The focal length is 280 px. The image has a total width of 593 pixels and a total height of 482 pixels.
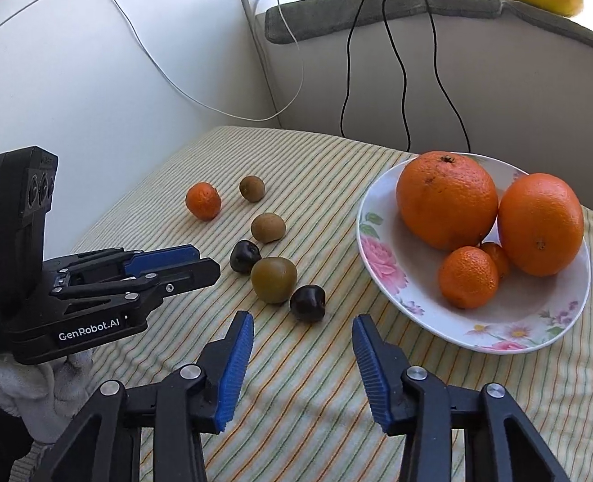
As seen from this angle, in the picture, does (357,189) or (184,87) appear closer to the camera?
(357,189)

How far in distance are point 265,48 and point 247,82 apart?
83 mm

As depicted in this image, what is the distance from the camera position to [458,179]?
143mm

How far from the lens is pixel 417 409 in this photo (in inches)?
2.43

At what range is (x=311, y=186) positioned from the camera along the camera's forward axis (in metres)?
0.274

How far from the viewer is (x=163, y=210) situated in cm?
31.9

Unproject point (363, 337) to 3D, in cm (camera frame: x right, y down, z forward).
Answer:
(2.5, 3.6, 9.8)

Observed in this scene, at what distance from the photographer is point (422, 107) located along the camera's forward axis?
1.197ft

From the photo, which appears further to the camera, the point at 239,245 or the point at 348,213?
the point at 348,213

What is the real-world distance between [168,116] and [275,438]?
47.7cm

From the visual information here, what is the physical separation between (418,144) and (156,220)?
41.4 centimetres

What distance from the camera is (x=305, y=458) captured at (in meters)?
0.113

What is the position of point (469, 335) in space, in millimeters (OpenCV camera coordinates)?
(87, 47, 113)

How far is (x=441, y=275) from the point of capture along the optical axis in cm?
14.4

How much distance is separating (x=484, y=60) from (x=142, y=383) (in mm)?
518

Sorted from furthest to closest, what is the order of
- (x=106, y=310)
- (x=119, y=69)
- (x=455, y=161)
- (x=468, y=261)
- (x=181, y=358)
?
(x=119, y=69)
(x=181, y=358)
(x=455, y=161)
(x=468, y=261)
(x=106, y=310)

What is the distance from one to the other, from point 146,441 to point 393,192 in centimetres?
25.6

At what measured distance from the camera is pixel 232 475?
110mm

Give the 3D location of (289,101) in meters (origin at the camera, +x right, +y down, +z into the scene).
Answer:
(-0.014, -0.292, 0.532)

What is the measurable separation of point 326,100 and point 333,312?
0.419m

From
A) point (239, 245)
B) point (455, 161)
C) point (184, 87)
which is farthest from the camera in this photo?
point (184, 87)

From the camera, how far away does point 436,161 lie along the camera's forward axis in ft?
0.516

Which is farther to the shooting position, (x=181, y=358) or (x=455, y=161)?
(x=181, y=358)
